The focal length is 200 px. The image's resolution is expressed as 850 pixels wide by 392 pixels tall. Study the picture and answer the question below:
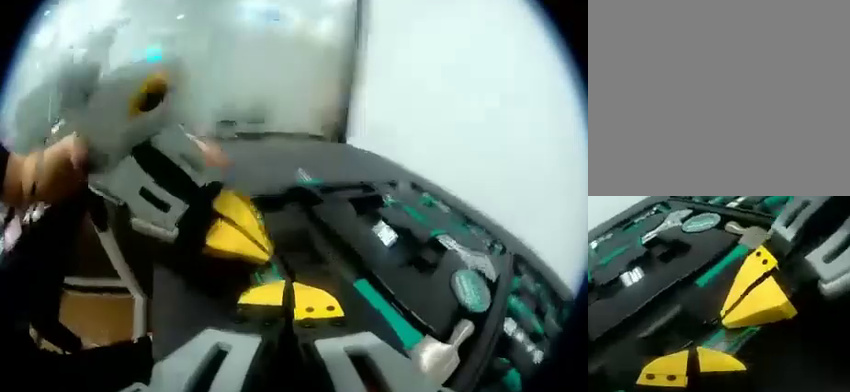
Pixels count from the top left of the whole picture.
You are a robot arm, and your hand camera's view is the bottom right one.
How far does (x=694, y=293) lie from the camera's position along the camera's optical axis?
172 mm

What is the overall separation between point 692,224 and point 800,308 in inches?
7.94

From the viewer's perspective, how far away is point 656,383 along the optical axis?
0.08m

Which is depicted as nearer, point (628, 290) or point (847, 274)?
point (847, 274)

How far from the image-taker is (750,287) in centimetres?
13.3

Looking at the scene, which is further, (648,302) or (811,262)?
(648,302)

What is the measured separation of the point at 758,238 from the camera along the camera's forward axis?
0.21 metres

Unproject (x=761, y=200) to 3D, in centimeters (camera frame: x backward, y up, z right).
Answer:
(-28.8, 14.4, 7.0)

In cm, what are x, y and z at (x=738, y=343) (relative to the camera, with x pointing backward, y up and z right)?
(-13.4, -3.3, 1.4)

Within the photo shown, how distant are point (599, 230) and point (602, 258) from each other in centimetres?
26.2

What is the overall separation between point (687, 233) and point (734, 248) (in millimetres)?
75

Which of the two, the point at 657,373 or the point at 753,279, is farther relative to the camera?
the point at 753,279

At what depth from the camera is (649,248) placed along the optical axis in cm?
24.6

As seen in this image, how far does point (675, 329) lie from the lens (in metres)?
0.15

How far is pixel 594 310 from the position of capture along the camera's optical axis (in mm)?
176

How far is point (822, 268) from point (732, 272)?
3.70 inches

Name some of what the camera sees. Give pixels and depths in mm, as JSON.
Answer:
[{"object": "black toolbox", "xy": [639, 285], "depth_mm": 190}]

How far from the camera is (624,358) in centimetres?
13.3
